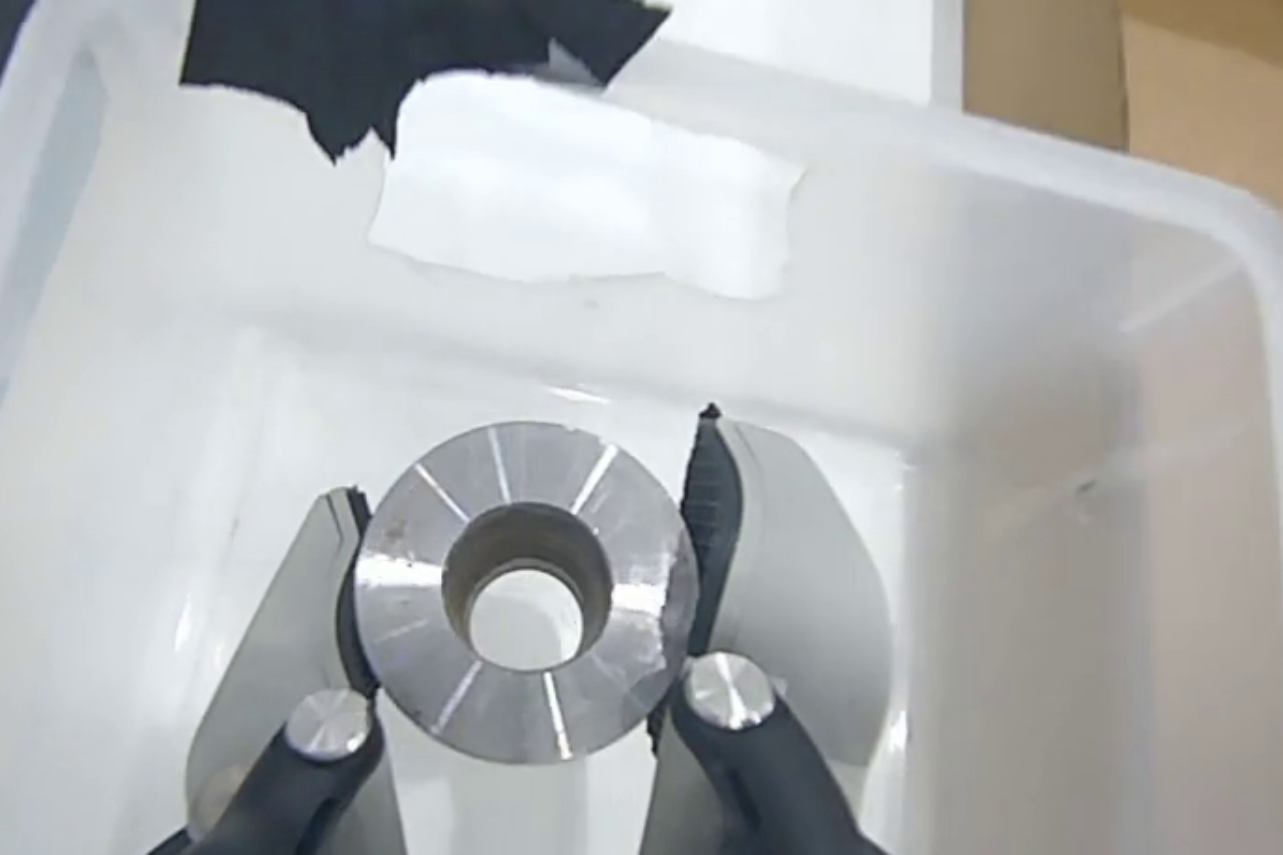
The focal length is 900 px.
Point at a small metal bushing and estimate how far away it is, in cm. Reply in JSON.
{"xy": [504, 500], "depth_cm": 11.2}
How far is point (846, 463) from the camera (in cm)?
22.5
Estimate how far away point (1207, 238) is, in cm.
13.9
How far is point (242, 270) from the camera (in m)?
0.200
